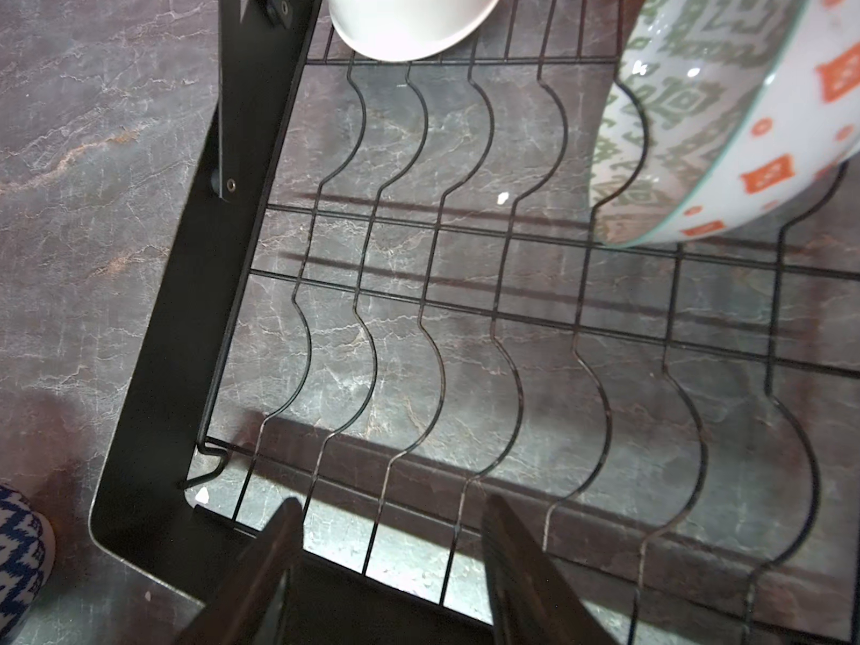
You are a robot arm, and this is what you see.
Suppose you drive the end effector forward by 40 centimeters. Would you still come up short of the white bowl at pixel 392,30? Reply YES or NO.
NO
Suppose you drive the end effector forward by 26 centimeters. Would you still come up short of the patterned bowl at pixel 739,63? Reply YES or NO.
NO
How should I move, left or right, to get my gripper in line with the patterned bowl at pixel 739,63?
right
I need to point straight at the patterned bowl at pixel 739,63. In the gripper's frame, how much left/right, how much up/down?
14.8 centimeters to the right and 10.6 centimeters up
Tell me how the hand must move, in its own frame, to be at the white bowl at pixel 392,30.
0.5 centimeters to the right, 12.7 centimeters up and 17.5 centimeters forward
